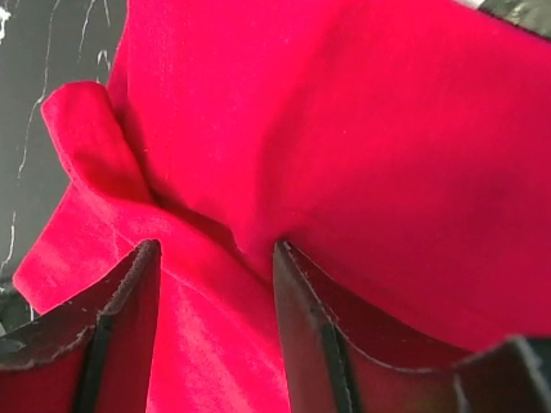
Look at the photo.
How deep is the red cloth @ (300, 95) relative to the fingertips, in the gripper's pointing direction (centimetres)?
Around 2 centimetres
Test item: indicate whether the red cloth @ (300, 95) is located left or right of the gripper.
Right
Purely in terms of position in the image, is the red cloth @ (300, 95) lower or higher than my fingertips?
Higher
